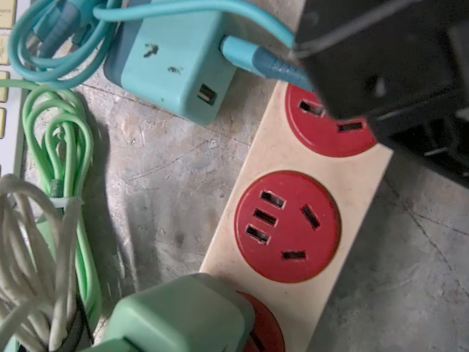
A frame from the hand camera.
Down or up: in the picture, where is the teal charger block at (166,63) compared with the beige power strip at (351,176)?
up

quick one: does the teal charger block at (166,63) move right or left to get to the beige power strip at (351,176)?
right

Does the teal charger block at (166,63) come in wider than 100 mm?
no

